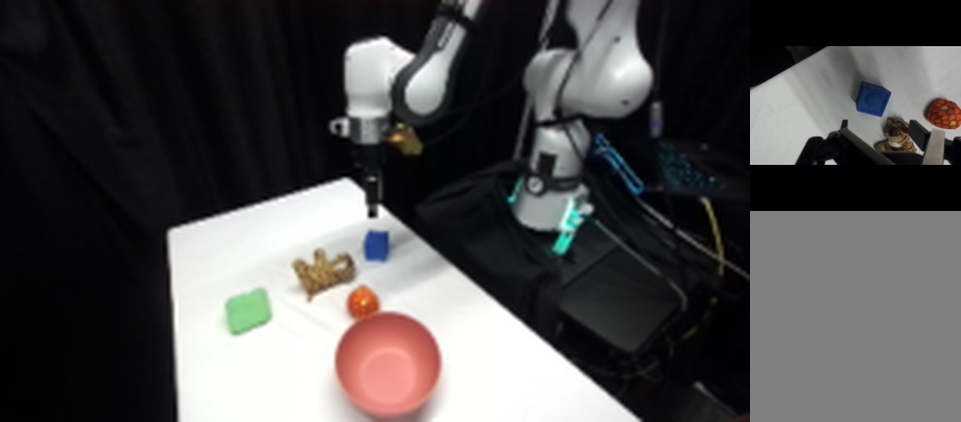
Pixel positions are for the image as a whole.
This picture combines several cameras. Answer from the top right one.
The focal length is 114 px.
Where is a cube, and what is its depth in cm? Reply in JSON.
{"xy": [873, 98], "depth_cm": 22.9}
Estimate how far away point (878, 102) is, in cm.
23.2
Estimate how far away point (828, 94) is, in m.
0.273
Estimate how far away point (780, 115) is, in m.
0.283
